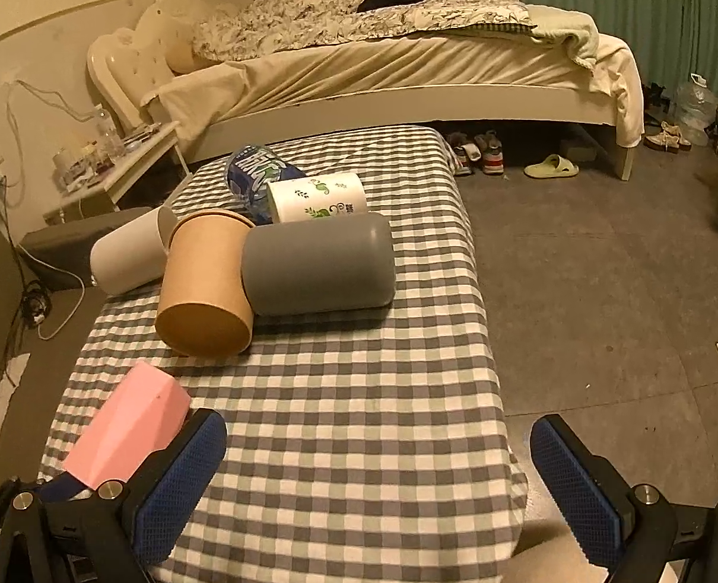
> Please report the distance between the lens and the bed at 381,64. (in inches)
42.3 in
> Which is the more distant of the point at 311,184 and the checked cloth at 351,414?
the point at 311,184
> Distance of the pink cup at 129,432 from the lens (inches)?
6.9 in
